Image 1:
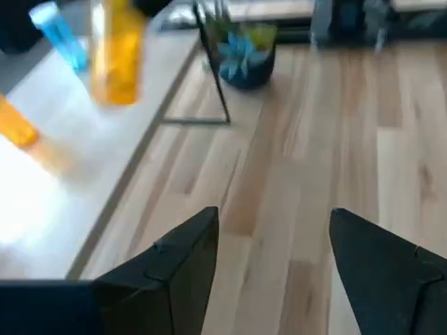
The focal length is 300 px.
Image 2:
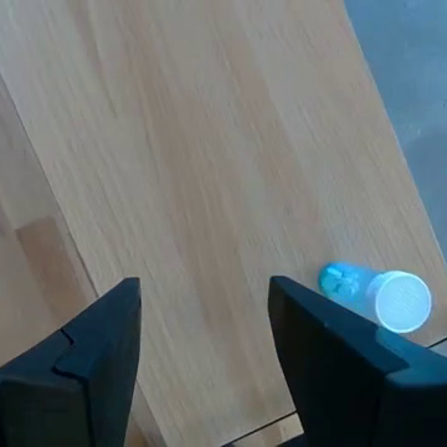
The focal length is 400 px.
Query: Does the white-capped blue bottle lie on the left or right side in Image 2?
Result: right
